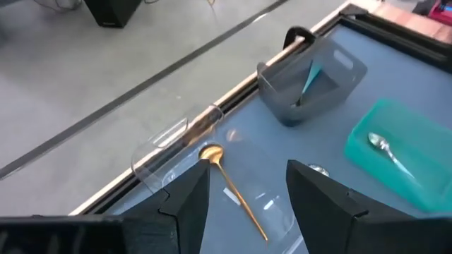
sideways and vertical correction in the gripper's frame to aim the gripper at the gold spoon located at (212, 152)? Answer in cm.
4.1 to the left; 13.9 down
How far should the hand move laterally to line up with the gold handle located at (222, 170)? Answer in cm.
2.2 to the left
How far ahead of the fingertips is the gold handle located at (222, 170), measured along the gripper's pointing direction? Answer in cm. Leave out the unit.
28.2
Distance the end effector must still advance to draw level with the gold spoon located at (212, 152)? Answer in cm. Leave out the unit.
30.9
